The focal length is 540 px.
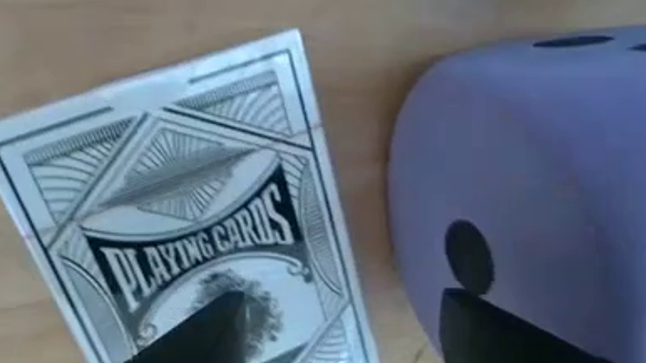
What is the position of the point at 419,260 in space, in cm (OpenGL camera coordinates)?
(2.5, -2.1, -14.3)

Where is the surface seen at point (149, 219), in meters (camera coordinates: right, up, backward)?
(-0.037, -0.008, -0.112)

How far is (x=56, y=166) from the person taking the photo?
10.2cm

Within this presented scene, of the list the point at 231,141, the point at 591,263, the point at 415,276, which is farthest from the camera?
the point at 415,276

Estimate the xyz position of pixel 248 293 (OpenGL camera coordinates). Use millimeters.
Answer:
(-18, -26, -125)

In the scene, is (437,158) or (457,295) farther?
(437,158)

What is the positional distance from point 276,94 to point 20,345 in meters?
0.09

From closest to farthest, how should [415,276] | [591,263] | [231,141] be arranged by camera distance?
[591,263] → [231,141] → [415,276]

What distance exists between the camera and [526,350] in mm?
76

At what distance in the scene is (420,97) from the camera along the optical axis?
13.3 centimetres

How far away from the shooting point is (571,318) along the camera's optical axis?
0.323ft

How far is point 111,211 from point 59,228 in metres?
0.01

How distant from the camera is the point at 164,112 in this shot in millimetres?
108

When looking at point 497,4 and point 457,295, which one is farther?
point 497,4

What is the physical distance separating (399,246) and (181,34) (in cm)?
8.0

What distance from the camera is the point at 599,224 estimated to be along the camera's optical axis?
90mm

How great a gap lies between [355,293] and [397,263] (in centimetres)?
2.5

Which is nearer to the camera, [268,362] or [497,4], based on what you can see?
[268,362]

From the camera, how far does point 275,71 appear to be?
0.12 meters

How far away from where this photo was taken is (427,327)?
14.7 centimetres

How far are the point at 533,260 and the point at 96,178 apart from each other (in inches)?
3.39

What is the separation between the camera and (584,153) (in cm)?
9.1

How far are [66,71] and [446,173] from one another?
0.281 feet
